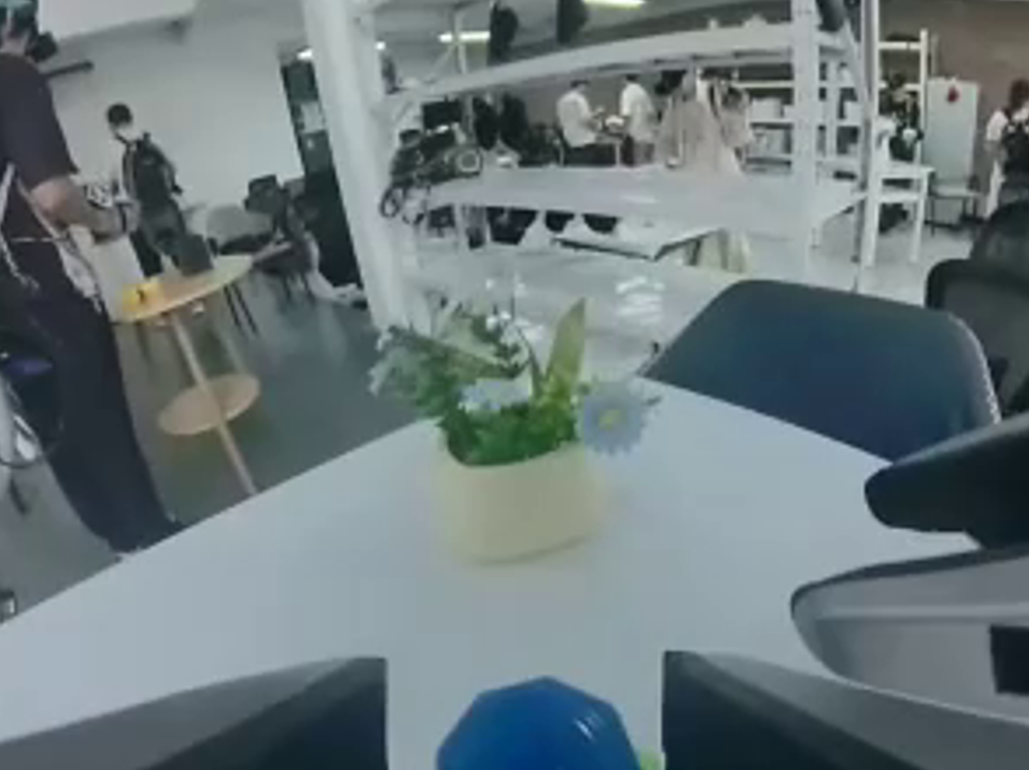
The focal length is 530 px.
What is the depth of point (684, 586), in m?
0.329
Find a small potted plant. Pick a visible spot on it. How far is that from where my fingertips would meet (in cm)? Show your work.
Where the fingertips would meet: pixel (555, 636), depth ≈ 11.0 cm
Small potted plant: pixel (516, 411), depth ≈ 33.2 cm
Forward = object depth − fingertip depth = 33.2 − 11.0 = 22.2 cm
Right of the fingertips ≈ -1.0 cm
Down from the fingertips ≈ -4.2 cm
Straight-line distance = √(forward² + right² + down²) = √(22.2² + (-1.0)² + (-4.2)²) = 22.6 cm
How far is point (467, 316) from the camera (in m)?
0.344
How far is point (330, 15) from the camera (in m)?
2.054
